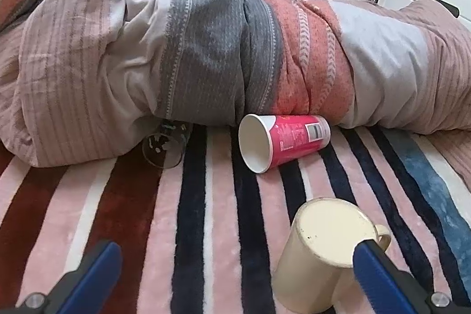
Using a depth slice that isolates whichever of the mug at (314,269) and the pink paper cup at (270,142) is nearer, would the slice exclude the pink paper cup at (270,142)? yes
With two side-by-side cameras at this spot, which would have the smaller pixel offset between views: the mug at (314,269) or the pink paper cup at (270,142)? the pink paper cup
